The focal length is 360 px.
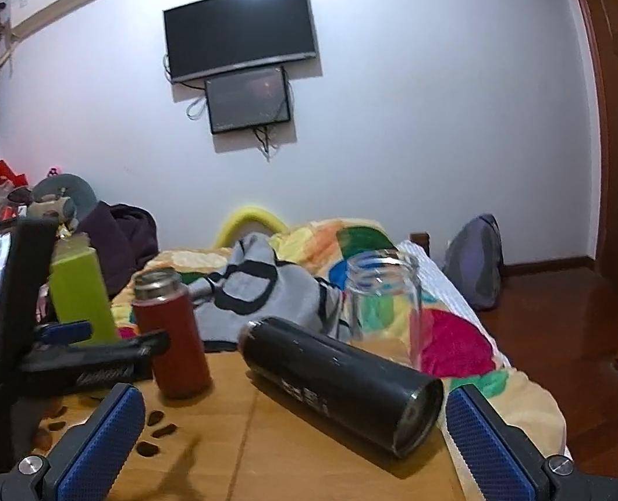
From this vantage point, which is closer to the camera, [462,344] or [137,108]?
[462,344]

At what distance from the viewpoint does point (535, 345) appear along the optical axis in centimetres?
131.5

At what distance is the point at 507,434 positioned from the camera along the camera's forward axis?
0.078 metres

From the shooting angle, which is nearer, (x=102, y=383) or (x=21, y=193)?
(x=102, y=383)

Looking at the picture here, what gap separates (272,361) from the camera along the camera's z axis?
1.021 ft

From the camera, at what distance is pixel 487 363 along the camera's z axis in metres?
0.521

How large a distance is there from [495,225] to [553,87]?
1030 mm

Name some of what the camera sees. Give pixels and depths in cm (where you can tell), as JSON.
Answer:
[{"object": "clear glass jar", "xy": [385, 292]}, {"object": "green cup", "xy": [82, 286], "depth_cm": 31.8}, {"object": "red cup", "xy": [173, 339]}, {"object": "colourful quilt", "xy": [356, 246]}, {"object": "black cup", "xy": [341, 391], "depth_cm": 24.8}]

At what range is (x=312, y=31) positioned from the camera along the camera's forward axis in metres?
1.551

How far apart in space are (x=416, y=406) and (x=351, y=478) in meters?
0.070

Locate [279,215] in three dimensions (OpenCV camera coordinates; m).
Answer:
(-0.154, -0.187, 1.894)

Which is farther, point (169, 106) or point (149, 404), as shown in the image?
point (169, 106)

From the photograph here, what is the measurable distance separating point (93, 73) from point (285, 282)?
187.3cm

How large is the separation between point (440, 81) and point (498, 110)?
0.380 meters

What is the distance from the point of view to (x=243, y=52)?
5.165ft

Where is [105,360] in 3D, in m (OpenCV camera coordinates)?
(-0.116, 0.060, 0.174)

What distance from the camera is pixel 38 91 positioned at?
162.3 centimetres

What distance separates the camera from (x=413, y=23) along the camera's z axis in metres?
1.578
